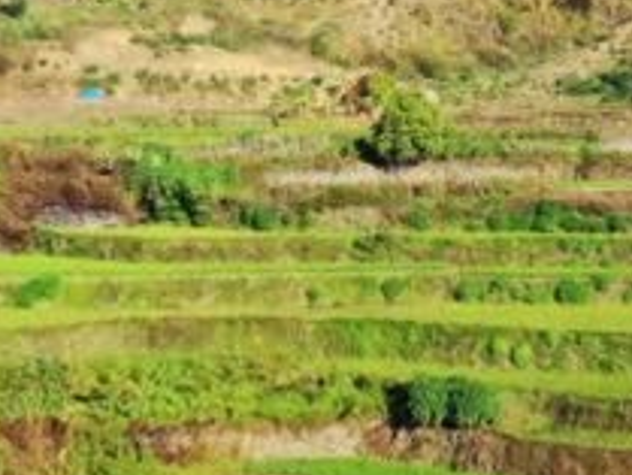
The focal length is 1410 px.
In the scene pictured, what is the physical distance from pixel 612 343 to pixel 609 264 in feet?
19.8

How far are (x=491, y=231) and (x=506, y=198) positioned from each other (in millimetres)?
1371

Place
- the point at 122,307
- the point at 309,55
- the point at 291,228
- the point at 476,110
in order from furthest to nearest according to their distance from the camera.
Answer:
the point at 309,55, the point at 476,110, the point at 291,228, the point at 122,307

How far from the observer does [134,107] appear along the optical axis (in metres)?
65.6

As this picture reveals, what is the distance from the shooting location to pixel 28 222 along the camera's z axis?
43.1 m

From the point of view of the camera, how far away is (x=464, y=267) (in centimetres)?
3596

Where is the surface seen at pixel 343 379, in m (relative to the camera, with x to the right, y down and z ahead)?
(0.59, 2.96, 29.67)

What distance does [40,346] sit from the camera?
107 ft

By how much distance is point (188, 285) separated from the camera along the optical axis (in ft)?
116

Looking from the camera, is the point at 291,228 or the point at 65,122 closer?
the point at 291,228

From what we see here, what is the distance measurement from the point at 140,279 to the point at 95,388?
252 inches

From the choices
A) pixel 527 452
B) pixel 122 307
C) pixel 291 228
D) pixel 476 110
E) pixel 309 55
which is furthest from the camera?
pixel 309 55

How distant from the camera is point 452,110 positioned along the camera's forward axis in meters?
56.0

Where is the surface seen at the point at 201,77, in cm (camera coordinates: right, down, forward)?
(-584, -819, 7214)

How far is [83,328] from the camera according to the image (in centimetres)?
3286

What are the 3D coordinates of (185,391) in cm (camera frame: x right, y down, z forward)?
(-265, 316, 2949)

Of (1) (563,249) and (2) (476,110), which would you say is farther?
(2) (476,110)

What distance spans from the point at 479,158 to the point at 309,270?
392 inches

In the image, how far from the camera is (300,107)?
63.5m

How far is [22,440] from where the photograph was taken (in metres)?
28.6

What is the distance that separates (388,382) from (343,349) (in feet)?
7.96

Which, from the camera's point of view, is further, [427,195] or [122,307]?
[427,195]

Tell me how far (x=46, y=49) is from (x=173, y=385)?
47.9m
